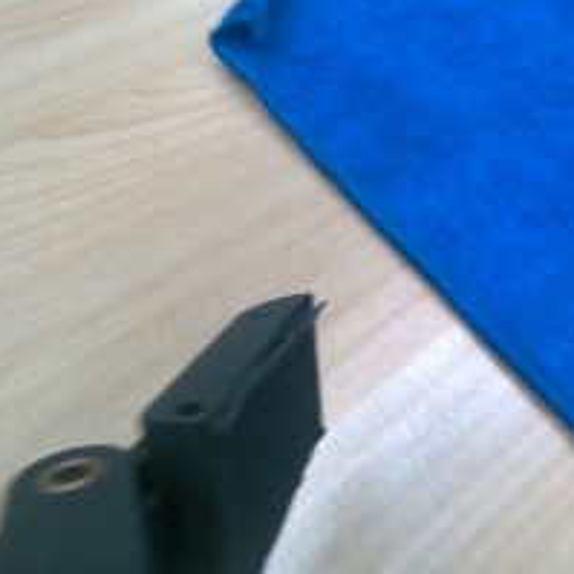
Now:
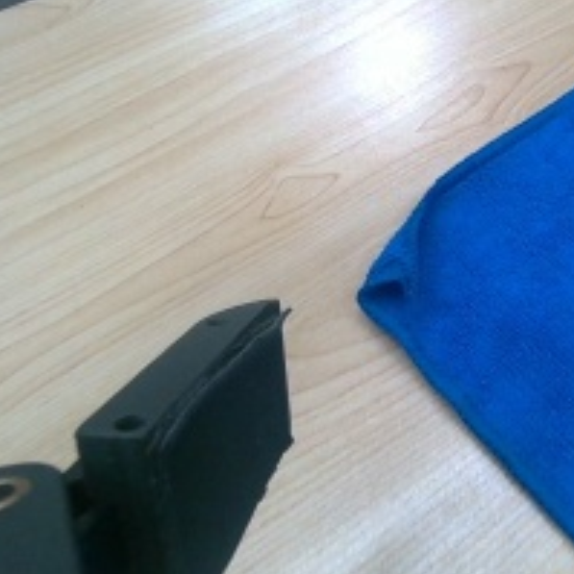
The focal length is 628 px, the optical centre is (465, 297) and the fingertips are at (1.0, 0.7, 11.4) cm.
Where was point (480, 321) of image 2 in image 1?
[329, 73]
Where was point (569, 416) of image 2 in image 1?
[402, 150]
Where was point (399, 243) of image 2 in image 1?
out of view
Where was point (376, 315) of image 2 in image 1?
[227, 58]
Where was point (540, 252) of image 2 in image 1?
[395, 24]
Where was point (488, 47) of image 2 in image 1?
out of view
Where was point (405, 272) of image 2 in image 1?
[254, 14]
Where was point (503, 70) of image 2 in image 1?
out of view
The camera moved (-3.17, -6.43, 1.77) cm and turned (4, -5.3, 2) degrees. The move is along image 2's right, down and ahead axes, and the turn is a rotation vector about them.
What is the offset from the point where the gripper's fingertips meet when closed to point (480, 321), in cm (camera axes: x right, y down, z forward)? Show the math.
In image 1: (329, 73)
Lens distortion: small
With the camera's turn undone = (329, 73) rotated by (-4, 5.3, -2) degrees = (384, 128)
Parallax in y = 128 - 321 = -193 px
Pixels from centre = 128 - 297 = -169 px
Depth = (focal length * move down - pixels from centre * move ahead) / parallax = (628 * (-6.43) - (-169) * 1.77) / (-193) = (-4038.04 - (-299.13)) / (-193) = -3738.91 / (-193) = 19.4 cm
Right of the camera = (x - centre x) * depth / focal length = (480 - 465) * 19.4 / 628 = 0.5 cm
Down from the camera = (y - centre y) * depth / focal length = (321 - 297) * 19.4 / 628 = 0.7 cm
From the fingertips = (right, down, depth) - fingertips = (0.5, 0.7, 19.4) - (1.0, 0.7, 11.4) = (-0.5, 0.0, 8.0) cm
If I closed now, would that point be between the fingertips? no
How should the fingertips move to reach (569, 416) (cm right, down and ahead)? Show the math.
In image 1: (402, 150)
Lens distortion: small
With the camera's turn undone = (402, 150) rotated by (-4, 5.3, -2) degrees = (457, 197)
Parallax in y = 197 - 416 = -219 px
Pixels from centre = 197 - 297 = -100 px
Depth = (focal length * move down - pixels from centre * move ahead) / parallax = (628 * (-6.43) - (-100) * 1.77) / (-219) = (-4038.04 - (-177)) / (-219) = -3861.04 / (-219) = 17.6 cm
Right of the camera = (x - centre x) * depth / focal length = (569 - 465) * 17.6 / 628 = 2.9 cm
Down from the camera = (y - centre y) * depth / focal length = (416 - 297) * 17.6 / 628 = 3.3 cm
From the fingertips = (right, down, depth) - fingertips = (2.9, 3.3, 17.6) - (1.0, 0.7, 11.4) = (1.9, 2.6, 6.2) cm
If I closed now, would that point be between the fingertips? no
